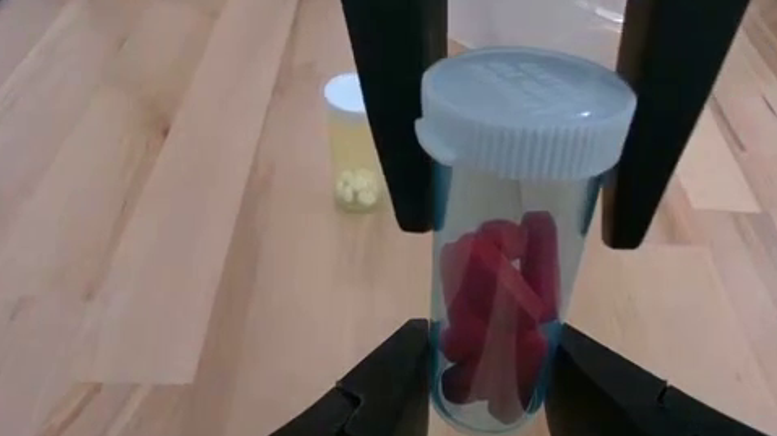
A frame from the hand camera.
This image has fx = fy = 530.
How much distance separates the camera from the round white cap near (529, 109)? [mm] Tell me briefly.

In camera coordinates, the round white cap near (529, 109) has a depth of 67 millimetres.

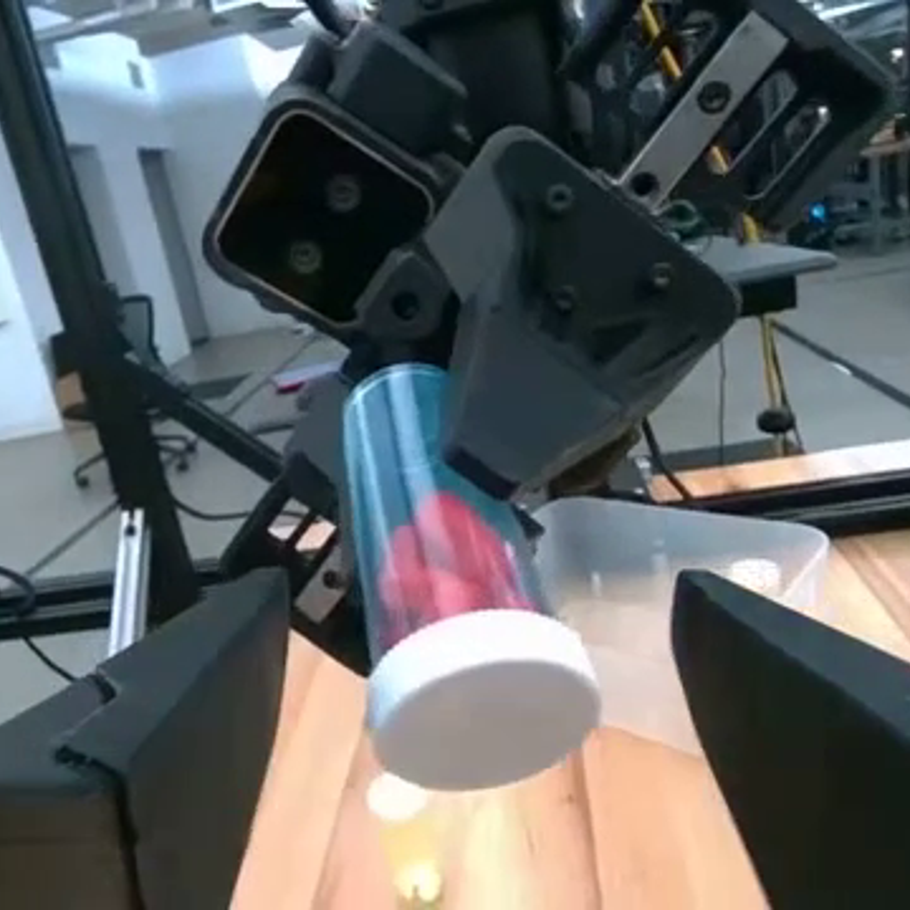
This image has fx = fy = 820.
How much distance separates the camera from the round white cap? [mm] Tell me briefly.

In camera coordinates, the round white cap has a depth of 98 millimetres.

